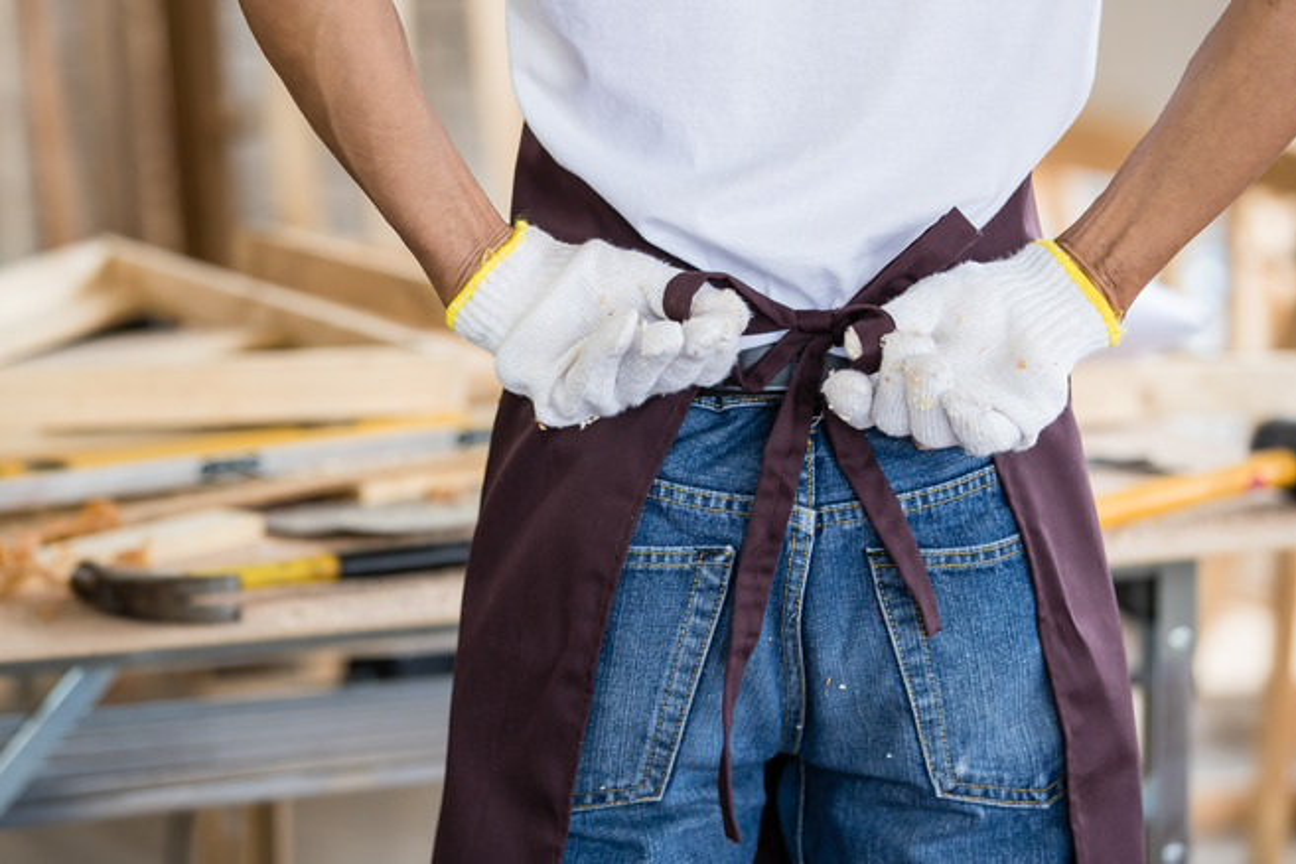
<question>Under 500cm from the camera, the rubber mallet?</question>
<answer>yes</answer>
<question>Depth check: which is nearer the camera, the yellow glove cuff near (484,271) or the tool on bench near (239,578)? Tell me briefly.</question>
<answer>It looks like the yellow glove cuff is nearer.</answer>
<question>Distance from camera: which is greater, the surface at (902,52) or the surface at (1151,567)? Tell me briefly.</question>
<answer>The surface at (1151,567) is the more distant one.</answer>
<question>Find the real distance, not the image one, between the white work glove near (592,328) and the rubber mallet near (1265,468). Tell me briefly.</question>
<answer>Straight line: 97cm.</answer>
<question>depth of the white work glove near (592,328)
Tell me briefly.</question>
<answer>Looks like 139cm.</answer>
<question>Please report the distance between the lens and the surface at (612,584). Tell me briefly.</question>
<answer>138cm, roughly.</answer>
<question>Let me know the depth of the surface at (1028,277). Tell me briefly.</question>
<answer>Looks like 140cm.</answer>
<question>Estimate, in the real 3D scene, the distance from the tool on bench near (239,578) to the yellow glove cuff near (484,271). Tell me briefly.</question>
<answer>Looks like 60cm.</answer>
